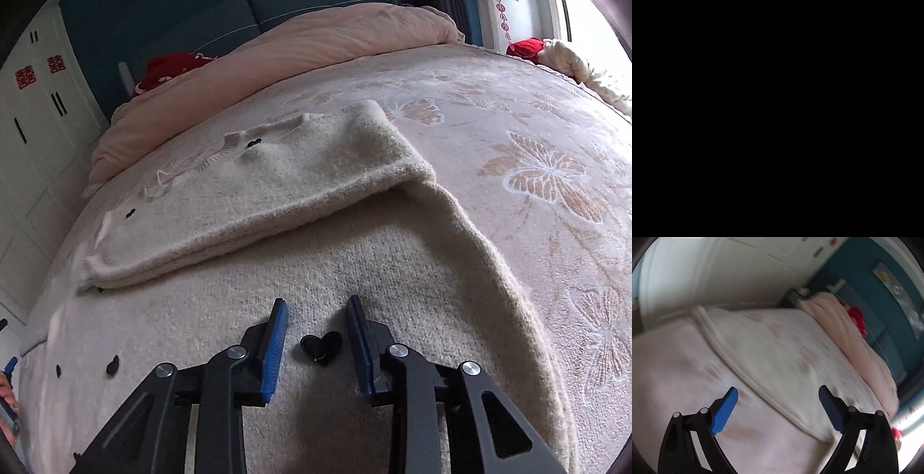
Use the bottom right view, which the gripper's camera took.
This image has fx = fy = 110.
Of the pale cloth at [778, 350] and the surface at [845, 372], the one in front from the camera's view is the pale cloth at [778, 350].
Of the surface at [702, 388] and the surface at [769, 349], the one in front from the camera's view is the surface at [702, 388].
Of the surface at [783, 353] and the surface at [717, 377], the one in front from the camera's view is the surface at [717, 377].
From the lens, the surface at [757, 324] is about 0.27m away.
